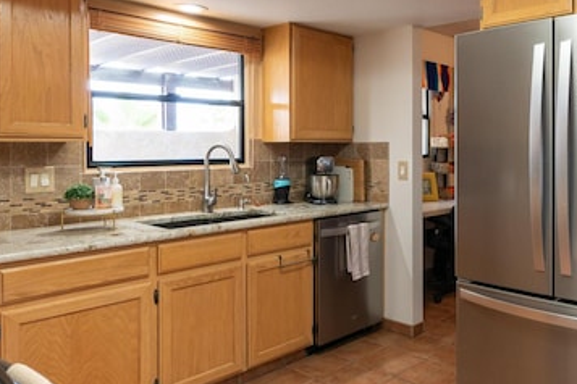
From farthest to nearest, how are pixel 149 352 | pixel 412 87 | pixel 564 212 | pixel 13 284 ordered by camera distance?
1. pixel 412 87
2. pixel 149 352
3. pixel 13 284
4. pixel 564 212

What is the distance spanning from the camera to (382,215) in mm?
3668

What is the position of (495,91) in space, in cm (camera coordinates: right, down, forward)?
(86, -42, 205)

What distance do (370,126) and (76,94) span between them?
76.4 inches

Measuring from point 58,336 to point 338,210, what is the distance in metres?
1.69

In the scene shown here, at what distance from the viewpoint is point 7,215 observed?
9.28ft

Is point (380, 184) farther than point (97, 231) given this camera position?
Yes

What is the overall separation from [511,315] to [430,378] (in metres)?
1.07

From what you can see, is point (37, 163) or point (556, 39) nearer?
point (556, 39)

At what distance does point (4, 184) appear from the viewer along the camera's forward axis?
9.26 feet

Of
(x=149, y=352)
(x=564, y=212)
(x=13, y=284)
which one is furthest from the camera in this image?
(x=149, y=352)

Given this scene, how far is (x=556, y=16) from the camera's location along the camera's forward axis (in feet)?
6.34

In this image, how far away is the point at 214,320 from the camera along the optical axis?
2.90m

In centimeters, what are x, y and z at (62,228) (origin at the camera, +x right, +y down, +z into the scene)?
(-110, 17, 286)

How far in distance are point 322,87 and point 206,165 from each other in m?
0.97

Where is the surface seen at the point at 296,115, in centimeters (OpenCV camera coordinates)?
(7, -52, 352)

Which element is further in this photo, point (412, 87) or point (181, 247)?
point (412, 87)

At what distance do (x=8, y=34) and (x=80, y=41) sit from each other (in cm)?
30

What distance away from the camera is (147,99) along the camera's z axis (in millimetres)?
3324

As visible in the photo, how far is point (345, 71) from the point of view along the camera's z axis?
3806 millimetres

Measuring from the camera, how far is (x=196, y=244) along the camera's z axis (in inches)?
110

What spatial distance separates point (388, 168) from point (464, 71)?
1.55 m

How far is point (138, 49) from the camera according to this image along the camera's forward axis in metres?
3.26
